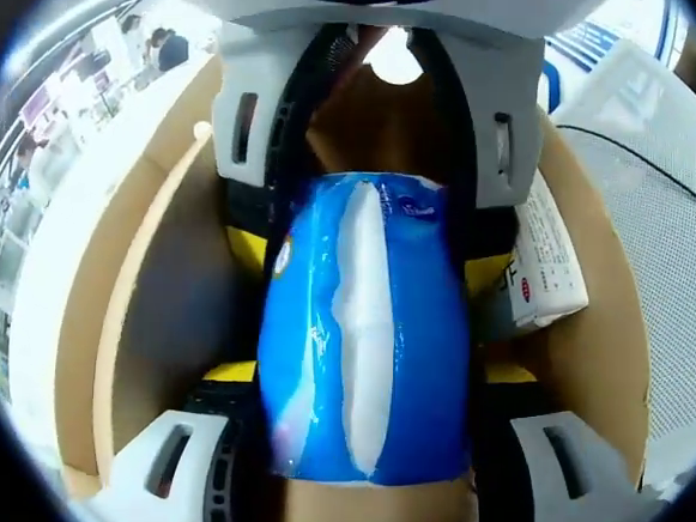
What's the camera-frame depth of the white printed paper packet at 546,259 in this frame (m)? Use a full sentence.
In this image, the depth of the white printed paper packet at 546,259 is roughly 0.078m.
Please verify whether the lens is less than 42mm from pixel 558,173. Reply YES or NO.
NO.
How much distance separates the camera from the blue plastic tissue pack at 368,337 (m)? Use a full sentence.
The depth of the blue plastic tissue pack at 368,337 is 0.077m.
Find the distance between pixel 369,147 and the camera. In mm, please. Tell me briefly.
The z-distance from the camera to pixel 369,147 is 157mm.
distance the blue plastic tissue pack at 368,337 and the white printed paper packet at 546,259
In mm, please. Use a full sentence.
The vector from the blue plastic tissue pack at 368,337 to the white printed paper packet at 546,259 has a length of 76mm.
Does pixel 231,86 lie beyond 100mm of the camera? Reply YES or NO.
NO.
